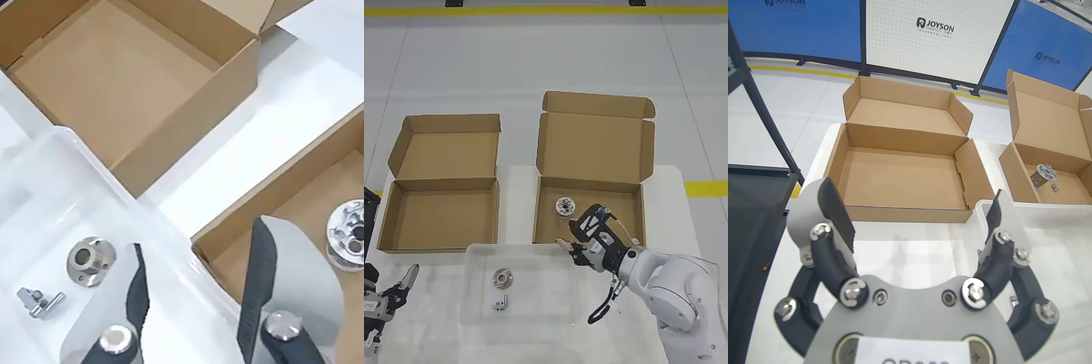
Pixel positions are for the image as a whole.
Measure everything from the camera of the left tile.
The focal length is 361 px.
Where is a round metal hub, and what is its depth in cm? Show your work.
Position in the image: (86, 261)
Edges: (76, 282), (102, 238)
Size in the image = √((102 - 76)² + (282 - 238)²) = 51 px
Real size ≈ 5.5 cm
Distance = focal length × real size / size in the image = 361 × 5.5 / 51 = 38.9 cm
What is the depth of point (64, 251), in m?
0.413
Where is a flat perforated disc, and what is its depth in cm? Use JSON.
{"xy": [363, 230], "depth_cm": 30.2}
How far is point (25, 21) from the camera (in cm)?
49.5
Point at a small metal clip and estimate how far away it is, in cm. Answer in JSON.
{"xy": [38, 302], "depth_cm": 38.1}
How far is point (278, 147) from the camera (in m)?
0.409
